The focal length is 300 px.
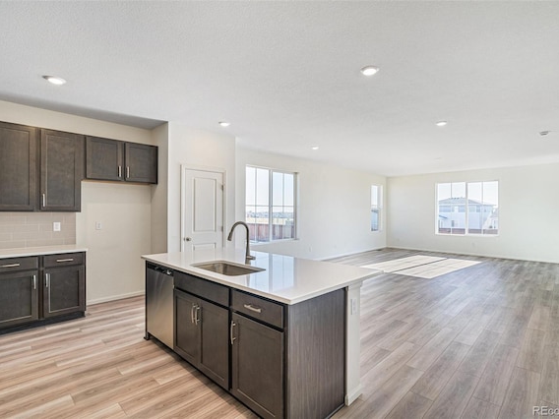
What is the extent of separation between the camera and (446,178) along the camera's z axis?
30.9ft

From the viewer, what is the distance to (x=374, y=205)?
10.4 metres

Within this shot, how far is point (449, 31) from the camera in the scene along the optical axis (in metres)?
2.04

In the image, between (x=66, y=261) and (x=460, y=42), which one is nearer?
(x=460, y=42)

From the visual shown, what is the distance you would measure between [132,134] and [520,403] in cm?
525

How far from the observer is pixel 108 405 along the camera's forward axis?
208 cm

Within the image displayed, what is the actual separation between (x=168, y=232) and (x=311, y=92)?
2.74 m

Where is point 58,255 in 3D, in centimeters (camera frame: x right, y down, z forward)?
(-259, 54, 354)

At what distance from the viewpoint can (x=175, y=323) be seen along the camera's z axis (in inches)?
106

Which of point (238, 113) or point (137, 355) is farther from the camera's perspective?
point (238, 113)

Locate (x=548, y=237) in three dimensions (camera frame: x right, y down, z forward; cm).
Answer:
(693, 72, 768)

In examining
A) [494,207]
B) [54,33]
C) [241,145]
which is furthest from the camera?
[494,207]

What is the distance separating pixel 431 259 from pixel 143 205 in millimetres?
7339

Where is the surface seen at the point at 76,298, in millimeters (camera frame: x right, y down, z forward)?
(-2470, 1083, 3665)

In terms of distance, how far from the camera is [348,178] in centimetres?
888

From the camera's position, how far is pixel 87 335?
10.6 feet

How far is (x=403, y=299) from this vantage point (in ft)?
14.8

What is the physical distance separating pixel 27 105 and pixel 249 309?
152 inches

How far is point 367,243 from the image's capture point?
384 inches

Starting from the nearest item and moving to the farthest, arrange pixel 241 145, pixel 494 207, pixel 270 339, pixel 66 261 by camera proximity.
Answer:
pixel 270 339, pixel 66 261, pixel 241 145, pixel 494 207

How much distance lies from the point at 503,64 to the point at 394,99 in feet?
3.36

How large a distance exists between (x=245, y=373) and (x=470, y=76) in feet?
10.2
